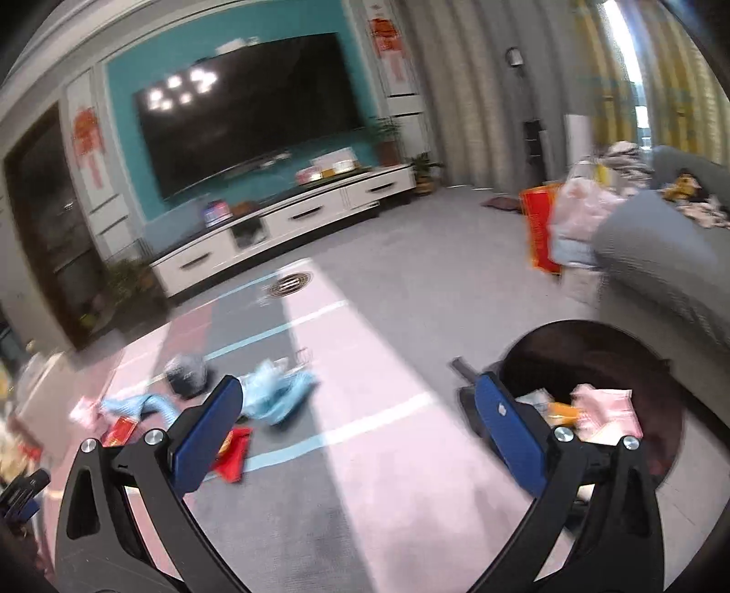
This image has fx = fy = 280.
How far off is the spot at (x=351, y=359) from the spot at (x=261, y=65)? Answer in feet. 7.5
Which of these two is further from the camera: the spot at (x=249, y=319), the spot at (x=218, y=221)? spot at (x=218, y=221)
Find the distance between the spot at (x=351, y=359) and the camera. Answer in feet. 1.0
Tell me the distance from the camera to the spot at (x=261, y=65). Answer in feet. 4.9
